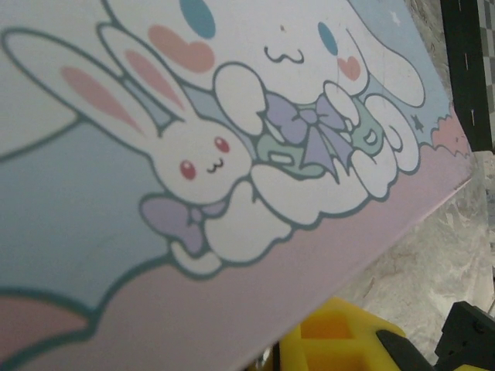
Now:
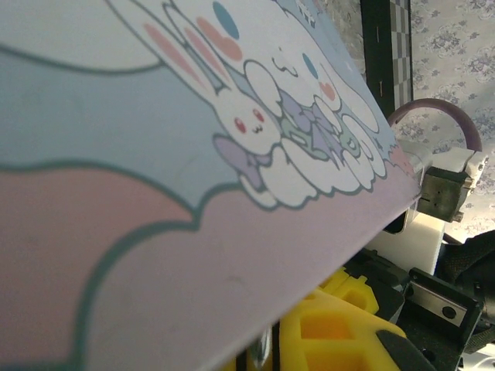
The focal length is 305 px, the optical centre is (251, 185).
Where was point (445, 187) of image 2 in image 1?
out of view
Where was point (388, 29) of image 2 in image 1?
[479, 55]
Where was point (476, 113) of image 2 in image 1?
out of view
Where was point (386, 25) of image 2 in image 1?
[476, 50]
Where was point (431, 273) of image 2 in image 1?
out of view
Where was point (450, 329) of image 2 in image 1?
out of view
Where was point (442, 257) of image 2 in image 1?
out of view
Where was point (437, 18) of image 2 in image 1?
out of view
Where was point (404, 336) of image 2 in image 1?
on the gripper
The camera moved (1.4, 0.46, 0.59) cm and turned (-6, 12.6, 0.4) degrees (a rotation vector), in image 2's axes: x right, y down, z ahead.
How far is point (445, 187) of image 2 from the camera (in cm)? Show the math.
Same point in image 1: out of view, so can't triangulate
Depth by eye ≈ 13.6 cm
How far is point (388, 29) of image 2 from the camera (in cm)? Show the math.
Same point in image 1: (479, 55)
Lens distortion: small
With the camera's turn undone = (479, 55) rotated by (6, -12.6, -0.4) degrees = (395, 34)
Parallax in x = 395 − 388 = 7 px, too small to triangulate
Depth by eye ≈ 44.3 cm
